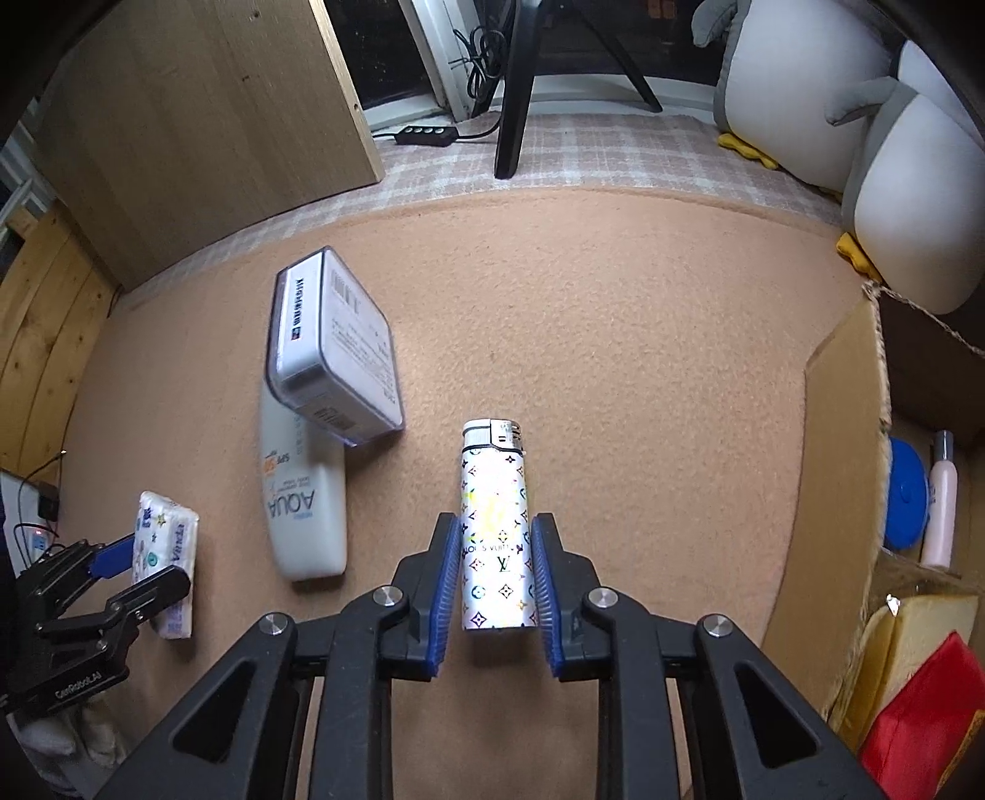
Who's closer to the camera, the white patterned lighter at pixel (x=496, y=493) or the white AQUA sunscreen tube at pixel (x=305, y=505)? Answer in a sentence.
It looks like the white patterned lighter is nearer.
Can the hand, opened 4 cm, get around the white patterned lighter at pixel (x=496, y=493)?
yes
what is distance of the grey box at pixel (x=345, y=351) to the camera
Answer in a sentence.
Its depth is about 13.6 cm.
